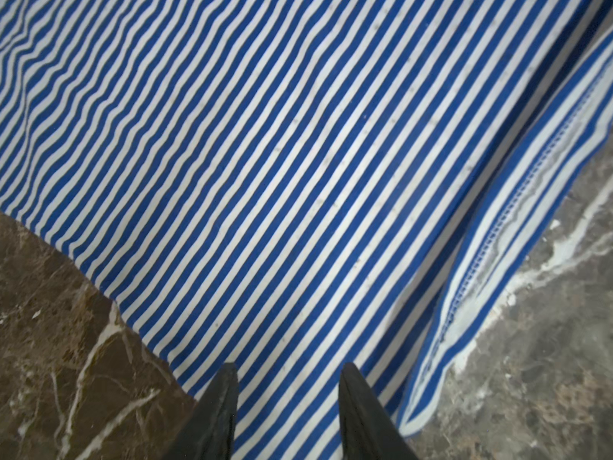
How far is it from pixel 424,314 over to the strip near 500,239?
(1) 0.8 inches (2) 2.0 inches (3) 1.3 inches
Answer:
2
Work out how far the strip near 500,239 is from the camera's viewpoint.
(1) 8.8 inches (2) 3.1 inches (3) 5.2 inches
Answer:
3
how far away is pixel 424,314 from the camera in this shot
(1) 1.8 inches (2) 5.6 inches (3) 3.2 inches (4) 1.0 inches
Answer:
2
